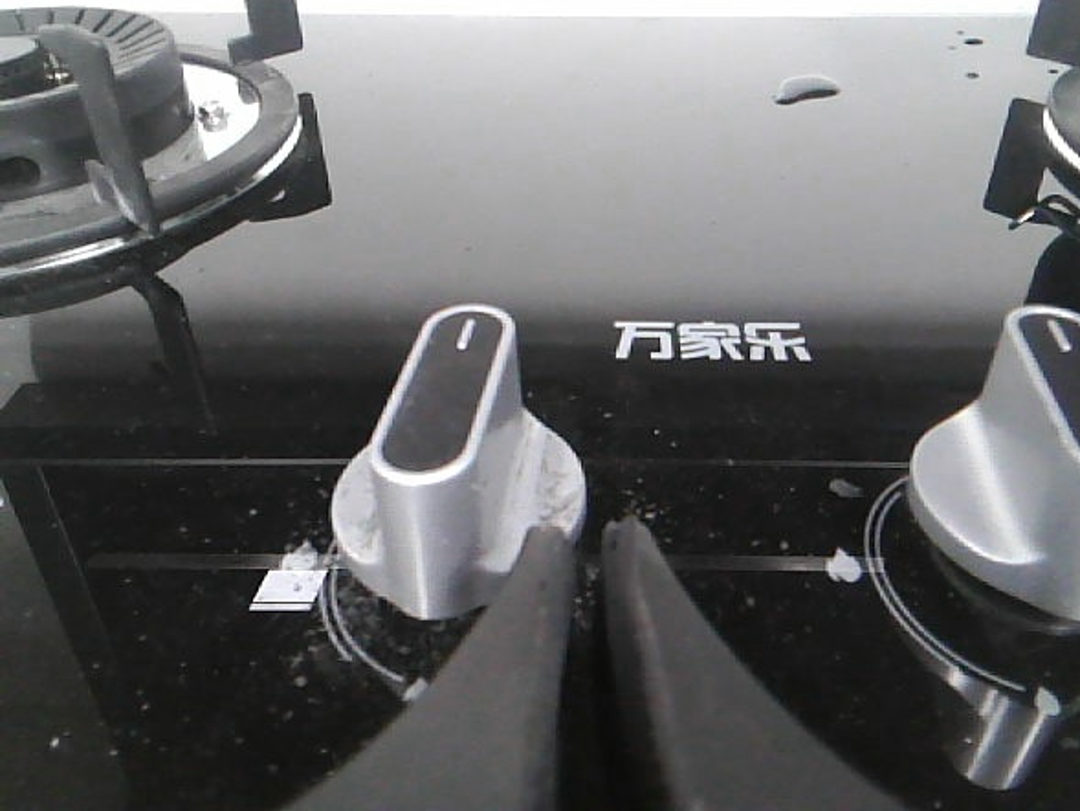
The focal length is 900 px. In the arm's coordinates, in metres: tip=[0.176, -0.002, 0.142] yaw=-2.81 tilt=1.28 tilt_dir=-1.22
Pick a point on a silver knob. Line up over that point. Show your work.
Silver knob: pixel (455, 454)
Spot straight below the gripper: (588, 732)
Offset right in the image ≈ -0.018 m
Offset up in the image ≈ 0.019 m
Image right, in the arm's axes = (cos(yaw), sin(yaw)) = (cos(-2.81), sin(-2.81)) = (-0.946, -0.326)
Image up, in the arm's axes = (-sin(yaw), cos(yaw)) = (0.326, -0.946)
Move = offset right · image right + offset up · image up = -0.018 · (-0.946, -0.326) + 0.019 · (0.326, -0.946) = (0.023, -0.012) m
Goal = tip + move = (0.176, -0.002) + (0.023, -0.012) = (0.199, -0.014) m
Distance to move = √(0.023² + (-0.012)²) = 0.026 m
Lined up to begin with (within 0.02 m)? 0.026 ≥ 0.02, so no
